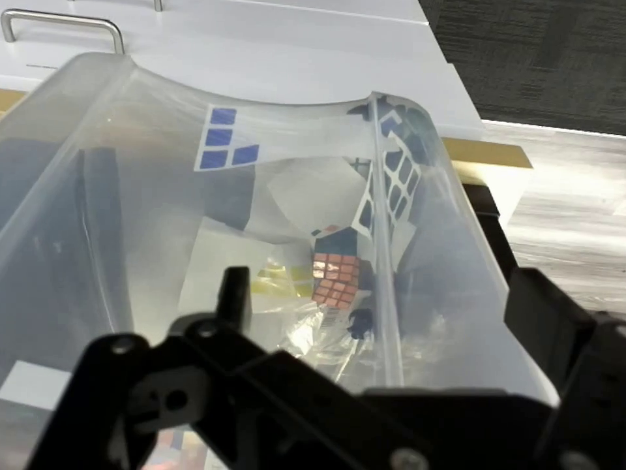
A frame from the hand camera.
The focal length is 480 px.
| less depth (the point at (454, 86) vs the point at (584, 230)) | The point at (454, 86) |
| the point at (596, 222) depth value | 1.62 meters |
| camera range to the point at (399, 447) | 0.07 meters |
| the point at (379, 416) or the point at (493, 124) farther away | The point at (493, 124) |
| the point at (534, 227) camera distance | 1.64 meters |
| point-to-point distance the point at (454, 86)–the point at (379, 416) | 0.47 meters |
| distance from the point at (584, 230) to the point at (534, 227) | 0.17 meters |
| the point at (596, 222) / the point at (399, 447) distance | 1.80 meters |
